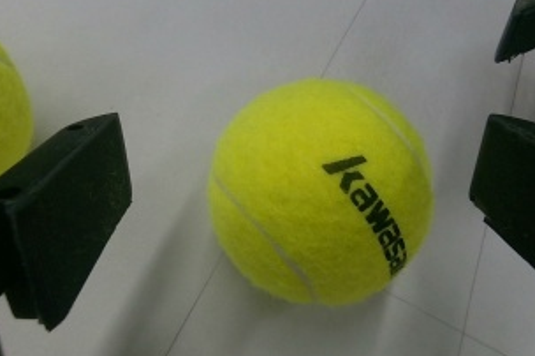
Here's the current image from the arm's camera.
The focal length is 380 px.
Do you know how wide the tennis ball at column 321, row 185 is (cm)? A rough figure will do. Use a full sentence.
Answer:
For the tennis ball at column 321, row 185, the width is 6 cm.
